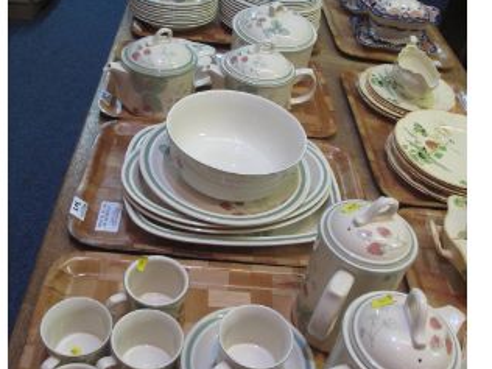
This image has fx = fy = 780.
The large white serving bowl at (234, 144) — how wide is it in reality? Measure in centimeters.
About 22.5 cm.

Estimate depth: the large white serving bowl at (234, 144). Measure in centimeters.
About 129.5 cm.

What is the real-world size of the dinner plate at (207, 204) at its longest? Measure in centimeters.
About 24.3 cm.

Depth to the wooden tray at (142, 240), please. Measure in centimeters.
About 115.8 cm.

